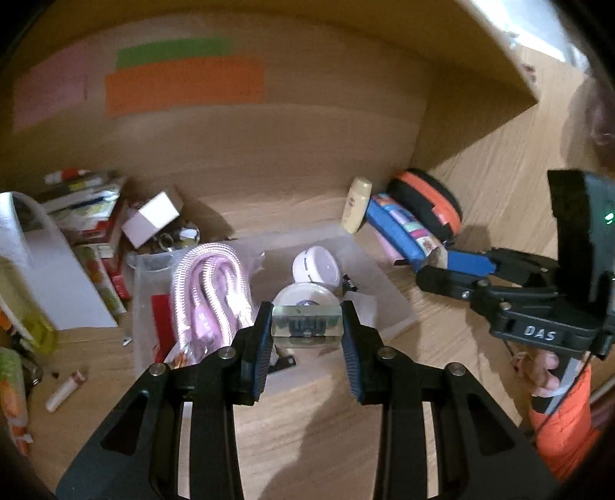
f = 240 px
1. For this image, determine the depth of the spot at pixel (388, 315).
0.247 m
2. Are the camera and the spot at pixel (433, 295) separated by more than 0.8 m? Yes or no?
no
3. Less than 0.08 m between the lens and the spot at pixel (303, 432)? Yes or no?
no
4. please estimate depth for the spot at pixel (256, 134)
0.286 m
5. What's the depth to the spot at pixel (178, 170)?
0.267 m
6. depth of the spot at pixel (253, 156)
0.305 m
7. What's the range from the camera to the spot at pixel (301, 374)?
0.174 m
